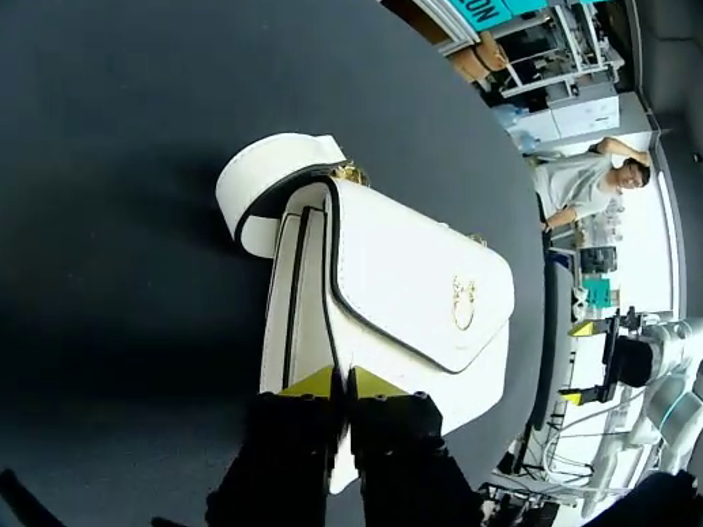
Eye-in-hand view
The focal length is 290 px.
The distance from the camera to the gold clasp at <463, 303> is 0.178 metres.
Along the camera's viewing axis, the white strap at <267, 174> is 0.104 metres out.
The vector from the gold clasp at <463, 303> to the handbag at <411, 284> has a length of 0.061 metres.
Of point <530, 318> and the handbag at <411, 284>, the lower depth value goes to the handbag at <411, 284>.
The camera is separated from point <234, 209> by 0.110 metres.
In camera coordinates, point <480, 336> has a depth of 0.195 metres.
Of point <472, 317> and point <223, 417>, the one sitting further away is point <472, 317>.
